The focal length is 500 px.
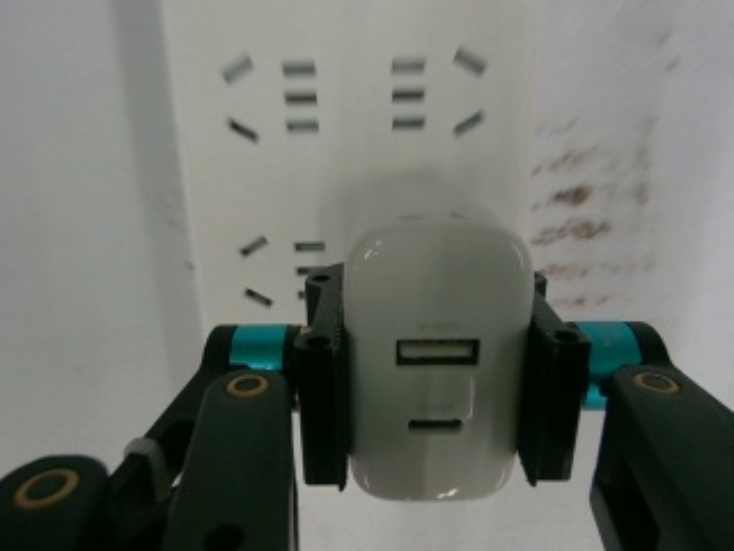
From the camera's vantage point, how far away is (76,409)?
17.3 centimetres

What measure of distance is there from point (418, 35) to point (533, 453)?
0.092m

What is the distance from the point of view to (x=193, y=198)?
0.125 meters

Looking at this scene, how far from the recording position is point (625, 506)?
68 mm

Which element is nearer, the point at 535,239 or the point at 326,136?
the point at 326,136

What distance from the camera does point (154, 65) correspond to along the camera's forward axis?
0.142 metres

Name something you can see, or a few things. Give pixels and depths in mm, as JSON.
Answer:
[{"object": "white charger", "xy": [436, 363], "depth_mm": 87}]

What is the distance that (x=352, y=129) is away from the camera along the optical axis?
0.120 meters

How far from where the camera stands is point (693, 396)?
6.8 centimetres

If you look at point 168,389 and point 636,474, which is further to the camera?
point 168,389

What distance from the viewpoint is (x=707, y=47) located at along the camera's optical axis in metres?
0.140

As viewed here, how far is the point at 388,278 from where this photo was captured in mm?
83

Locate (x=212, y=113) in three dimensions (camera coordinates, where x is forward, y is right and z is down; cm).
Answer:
(11.9, -3.7, -3.9)

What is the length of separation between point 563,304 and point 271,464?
0.425 feet

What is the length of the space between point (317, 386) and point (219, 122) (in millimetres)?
73

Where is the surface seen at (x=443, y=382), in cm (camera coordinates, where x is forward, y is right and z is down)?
(8.8, 1.4, 1.9)

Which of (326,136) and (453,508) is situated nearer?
(326,136)

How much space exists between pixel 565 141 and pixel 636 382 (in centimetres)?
9.6
